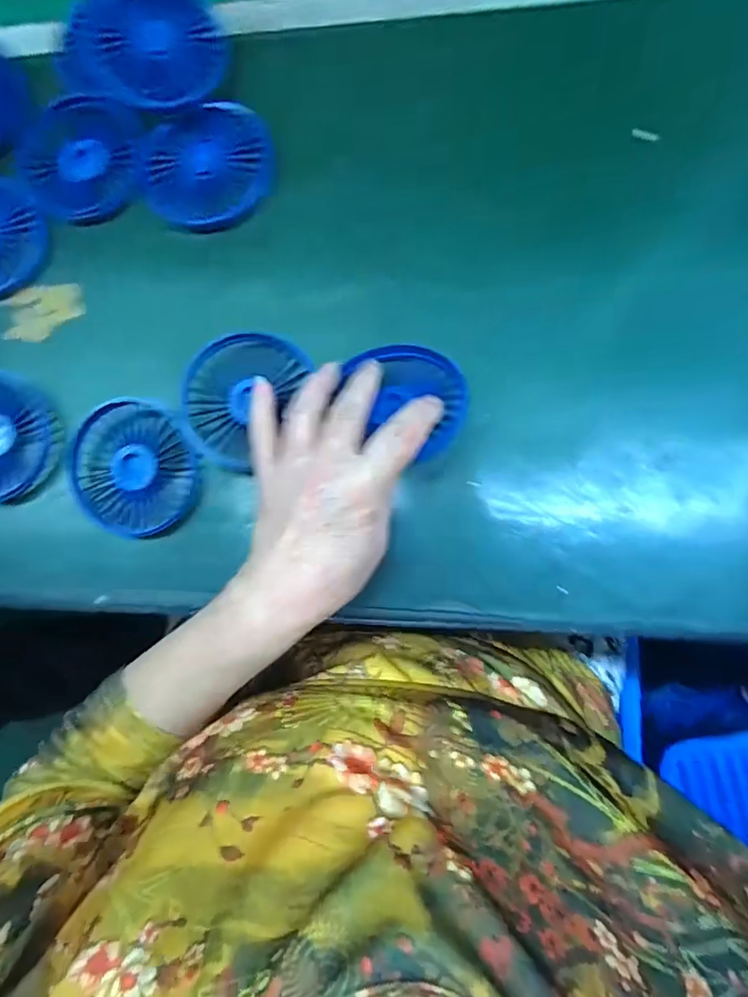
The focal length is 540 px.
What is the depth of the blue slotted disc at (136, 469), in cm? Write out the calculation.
Edge pixels: (136, 400), (136, 539)
Physical size ~ 9.2 cm
Size in pixels = 539 - 400 = 139 px
Distance from the camera = focal length * physical size / size in pixels = 540 * 9.2 / 139 = 35.7 cm
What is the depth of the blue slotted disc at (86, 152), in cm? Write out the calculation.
Edge pixels: (79, 95), (79, 226)
Physical size ~ 9.3 cm
Size in pixels = 226 - 95 = 131 px
Distance from the camera = focal length * physical size / size in pixels = 540 * 9.3 / 131 = 38.3 cm
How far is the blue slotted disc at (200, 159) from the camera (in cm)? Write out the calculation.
Edge pixels: (142, 167), (275, 167)
Physical size ~ 9.1 cm
Size in pixels = 275 - 142 = 133 px
Distance from the camera = focal length * physical size / size in pixels = 540 * 9.1 / 133 = 36.9 cm
